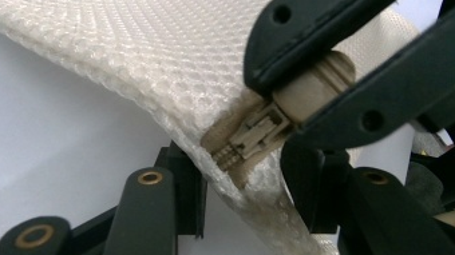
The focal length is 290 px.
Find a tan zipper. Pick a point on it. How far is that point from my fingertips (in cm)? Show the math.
Where the fingertips would meet: pixel (240, 134), depth ≈ 11.4 cm
Tan zipper: pixel (252, 131), depth ≈ 6.2 cm
Ahead = object depth − fingertip depth = 6.2 − 11.4 = -5.2 cm
Right of the fingertips ≈ -0.2 cm
Down from the fingertips ≈ -0.4 cm
Distance = √(ahead² + right² + down²) = √((-5.2)² + (-0.2)² + (-0.4)²) = 5.2 cm
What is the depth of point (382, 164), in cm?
16.8
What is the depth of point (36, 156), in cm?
9.4
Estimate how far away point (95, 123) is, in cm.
10.7
